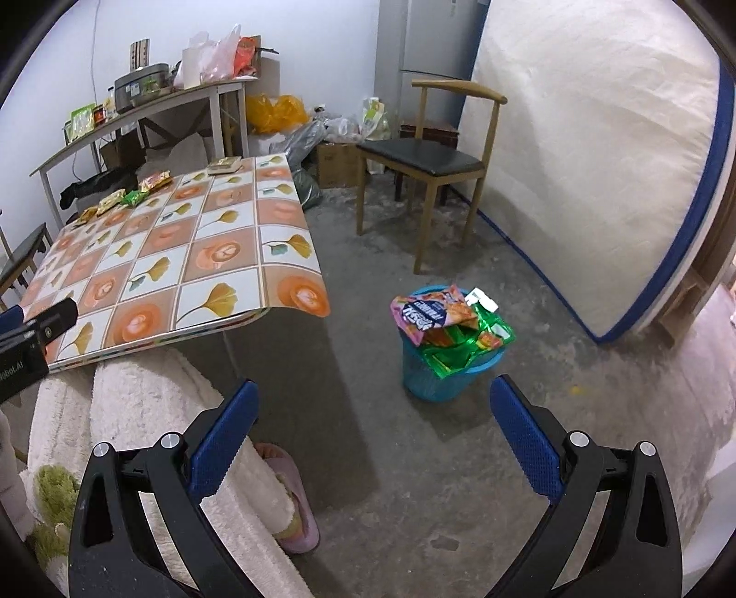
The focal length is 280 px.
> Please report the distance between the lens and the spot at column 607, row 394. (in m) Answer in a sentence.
In this image, the depth of the spot at column 607, row 394 is roughly 0.697 m.
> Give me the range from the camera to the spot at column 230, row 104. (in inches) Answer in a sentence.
In this image, the depth of the spot at column 230, row 104 is roughly 51.2 in.
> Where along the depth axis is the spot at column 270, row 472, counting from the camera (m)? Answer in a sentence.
The camera is separated from the spot at column 270, row 472 by 0.384 m.
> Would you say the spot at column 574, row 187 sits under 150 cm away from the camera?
Yep.
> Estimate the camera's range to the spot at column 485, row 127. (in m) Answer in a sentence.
The camera sees the spot at column 485, row 127 at a depth of 1.266 m.
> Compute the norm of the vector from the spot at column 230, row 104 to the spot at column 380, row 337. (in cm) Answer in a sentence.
Between the spot at column 230, row 104 and the spot at column 380, row 337, the distance is 172.7 cm.
